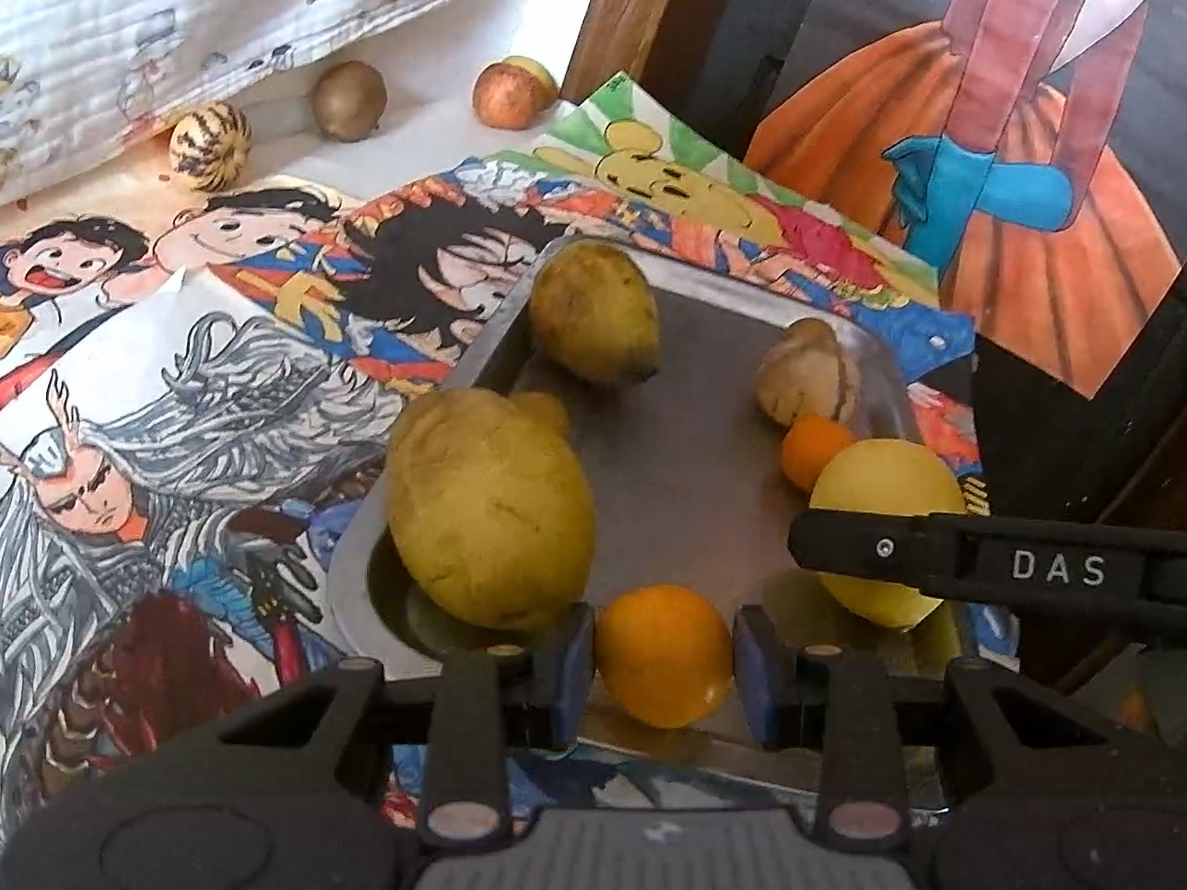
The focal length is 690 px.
1. If the large yellow lemon at (875, 475) were knocked straight sideways toward the farther of the photo's left and right edges, which edge would it head for, right or left?
left
2. Which of the striped fruit at (209, 138) or the orange at (665, 667) survives longer if the picture is cropped downward from its top?
the orange
3. If the hand sits mid-frame, which side of it, left or right, has more room to spare because of the large yellow lemon at (875, 475)?
left
4. Sweeping upward from the bottom border of the picture, would the striped fruit at (209, 138) be reached before the striped beige melon at (808, 376)?
no
5. Which is horizontally closer to the left edge of the image, the orange at (665, 667) or the striped fruit at (209, 138)?
the striped fruit
